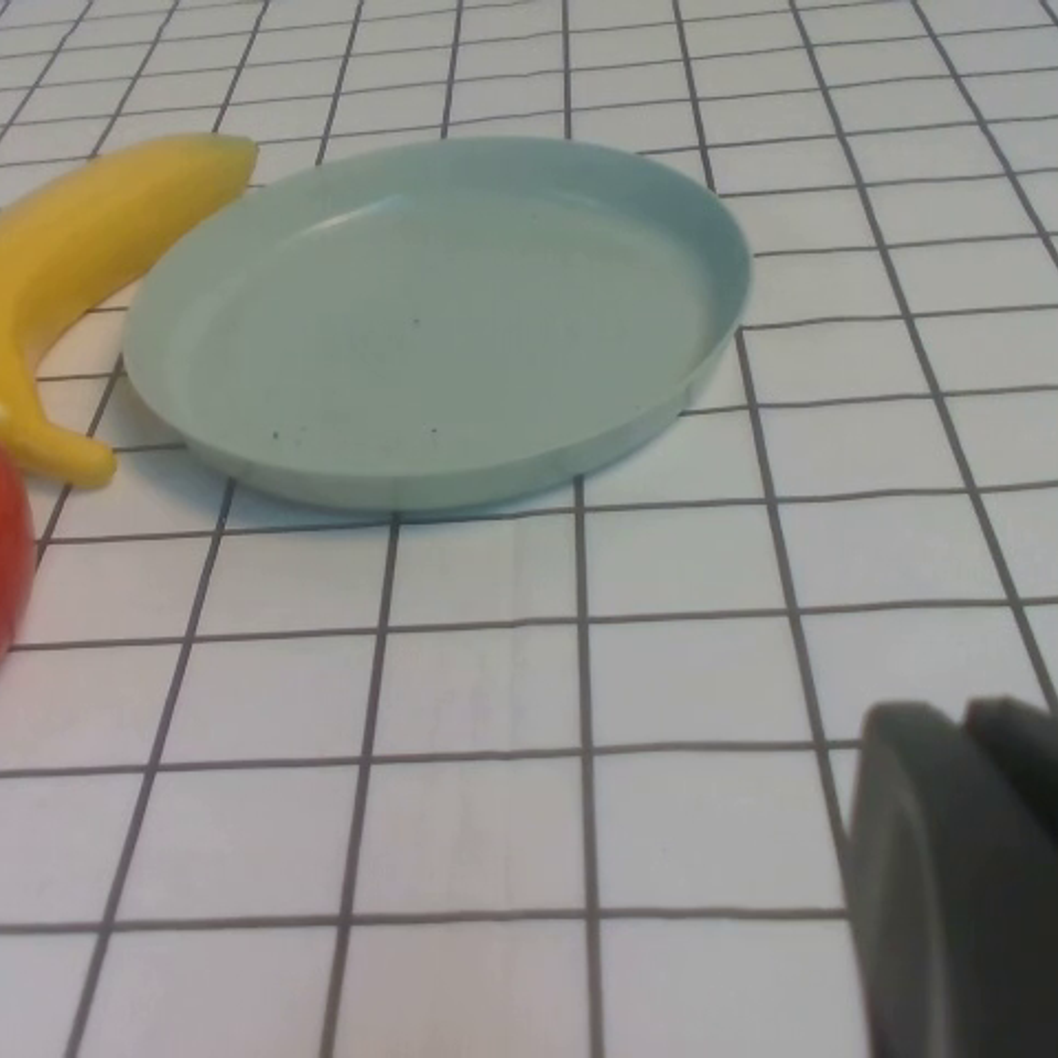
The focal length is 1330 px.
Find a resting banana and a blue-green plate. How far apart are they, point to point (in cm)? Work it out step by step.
Resting banana: at (76, 241), depth: about 42.7 cm
Blue-green plate: at (459, 320), depth: about 40.9 cm
Offset in the image plane: about 12.5 cm
Depth offset = 42.7 - 40.9 = 1.8 cm
Straight-line distance = sqrt(offset in the image plane^2 + depth offset^2) = sqrt(12.5^2 + 1.8^2) = 12.6 cm
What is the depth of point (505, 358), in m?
0.39
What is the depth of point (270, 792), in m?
0.29
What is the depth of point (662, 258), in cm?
41.7
